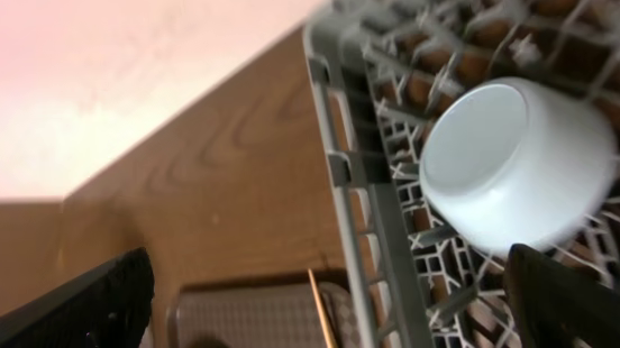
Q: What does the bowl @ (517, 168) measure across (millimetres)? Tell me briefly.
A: The real width of the bowl @ (517, 168) is roughly 110 mm.
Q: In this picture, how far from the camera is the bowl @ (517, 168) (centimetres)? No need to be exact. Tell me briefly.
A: From the viewpoint of this photo, the bowl @ (517, 168) is 20 cm away.
